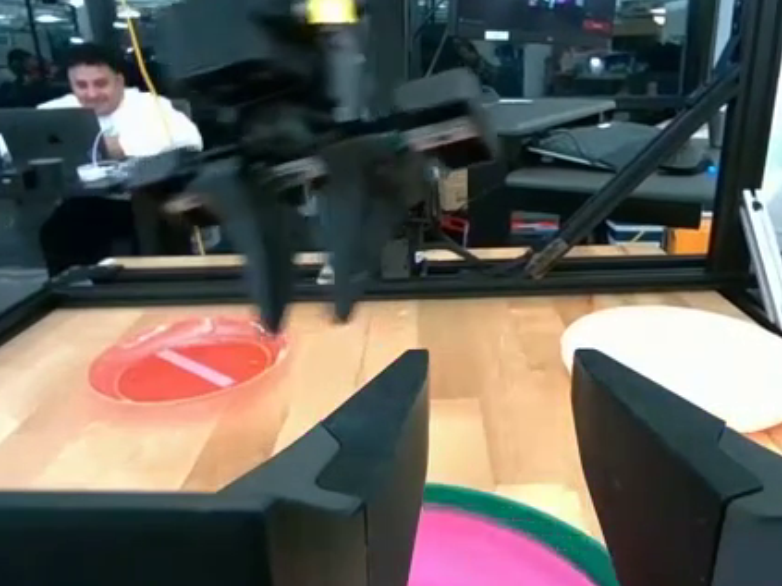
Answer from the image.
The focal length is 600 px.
Say whether I should move up or down, in my camera's view, to point at the magenta plate at (496, 549).
Down.
How far should I advance the hand so its fingertips are level with the magenta plate at (496, 549)? Measure in inches. A rough figure will do.
About 4 in.
